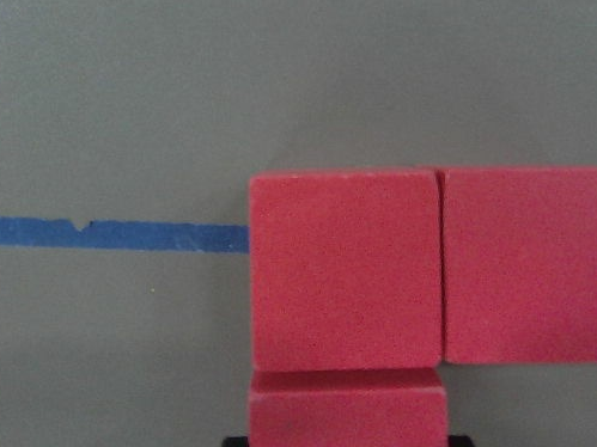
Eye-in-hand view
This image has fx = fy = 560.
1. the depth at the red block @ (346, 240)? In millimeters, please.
145 mm
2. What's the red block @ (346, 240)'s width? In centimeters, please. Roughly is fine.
5 cm
